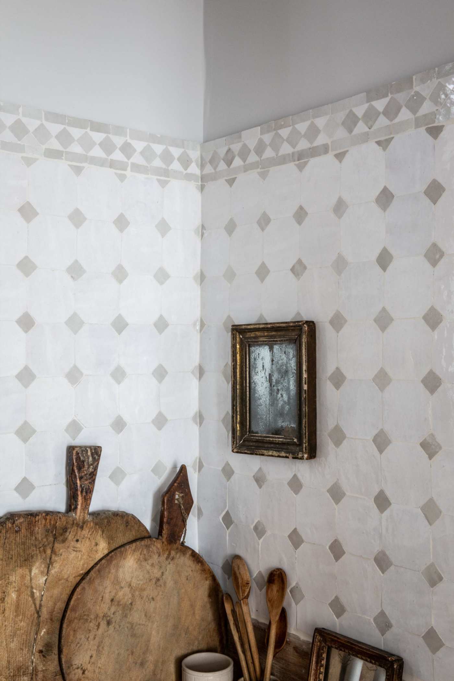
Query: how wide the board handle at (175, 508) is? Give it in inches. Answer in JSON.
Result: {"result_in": 2.0}
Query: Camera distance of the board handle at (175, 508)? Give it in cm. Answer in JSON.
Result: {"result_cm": 160.5}
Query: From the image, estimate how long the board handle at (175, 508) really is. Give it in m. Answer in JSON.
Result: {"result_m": 0.135}
